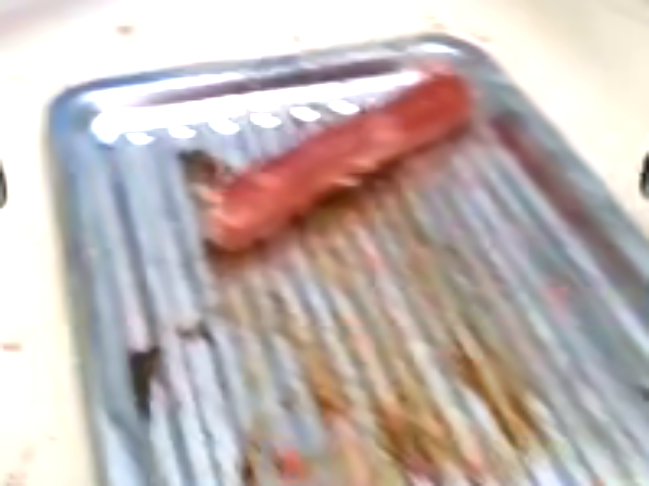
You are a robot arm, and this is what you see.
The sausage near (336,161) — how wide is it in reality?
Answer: About 16 millimetres
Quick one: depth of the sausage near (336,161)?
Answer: About 250 millimetres
